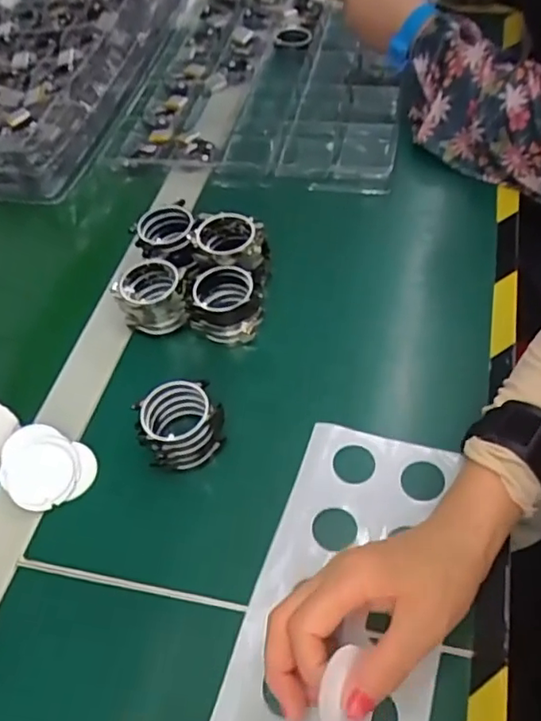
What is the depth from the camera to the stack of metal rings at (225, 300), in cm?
46.5
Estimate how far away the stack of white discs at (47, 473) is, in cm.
40.3
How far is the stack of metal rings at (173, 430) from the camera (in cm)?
40.3
